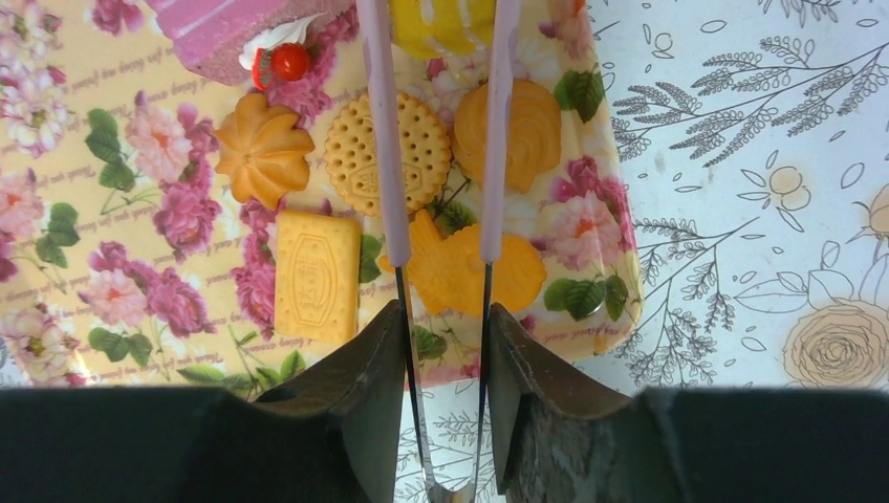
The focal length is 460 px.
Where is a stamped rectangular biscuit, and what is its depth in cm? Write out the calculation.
Position in the image: (315, 275)
Edge pixels: (314, 339), (320, 214)
Apparent size = √((320 − 314)² + (339 − 214)²) = 125 px
Physical size ≈ 5.5 cm
Distance = focal length × physical size ÷ apparent size = 460 × 5.5 ÷ 125 = 20.2 cm
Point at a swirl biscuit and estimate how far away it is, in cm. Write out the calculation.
Position in the image: (262, 152)
Edge pixels: (234, 109), (290, 191)
Apparent size = √((290 − 234)² + (191 − 109)²) = 99 px
Physical size ≈ 3.7 cm
Distance = focal length × physical size ÷ apparent size = 460 × 3.7 ÷ 99 = 17.2 cm
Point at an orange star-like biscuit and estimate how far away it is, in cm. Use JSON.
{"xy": [514, 275], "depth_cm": 16.9}
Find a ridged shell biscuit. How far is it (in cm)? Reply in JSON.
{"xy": [533, 131], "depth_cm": 15.9}
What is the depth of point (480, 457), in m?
0.213
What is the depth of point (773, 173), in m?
0.164
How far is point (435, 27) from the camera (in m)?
0.135
